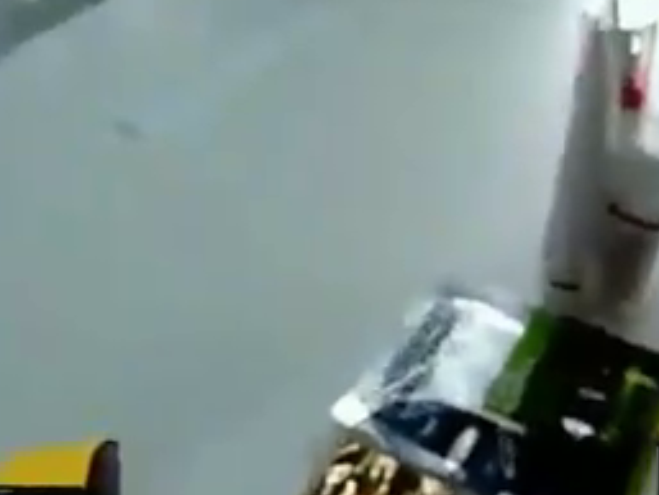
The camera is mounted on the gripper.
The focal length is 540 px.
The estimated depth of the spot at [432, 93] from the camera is four hundred eighty-eight millimetres.
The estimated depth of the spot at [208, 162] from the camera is four hundred sixty-four millimetres.
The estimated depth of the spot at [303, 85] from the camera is five hundred thirty-nine millimetres.
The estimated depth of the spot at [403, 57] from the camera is five hundred fifty-four millimetres.
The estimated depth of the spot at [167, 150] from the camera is four hundred ninety-one millimetres.
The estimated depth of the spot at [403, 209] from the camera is three hundred eighty-one millimetres.
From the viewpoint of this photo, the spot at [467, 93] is four hundred eighty-two millimetres away.
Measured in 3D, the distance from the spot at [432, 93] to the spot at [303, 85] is one hundred thirty-four millimetres.
